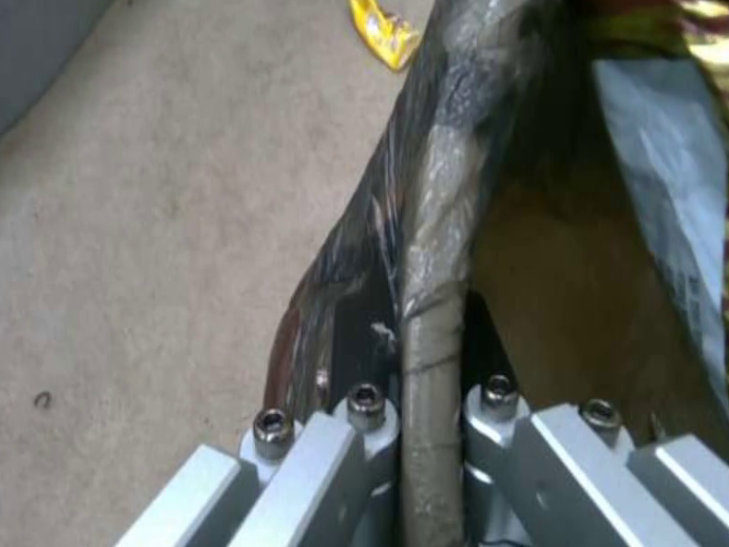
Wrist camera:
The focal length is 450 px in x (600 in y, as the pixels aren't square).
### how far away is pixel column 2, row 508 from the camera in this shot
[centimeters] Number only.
36.9

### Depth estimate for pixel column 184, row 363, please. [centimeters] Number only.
44.3

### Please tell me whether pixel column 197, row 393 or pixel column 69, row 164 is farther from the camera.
pixel column 69, row 164

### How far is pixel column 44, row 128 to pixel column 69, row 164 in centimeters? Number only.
8.4

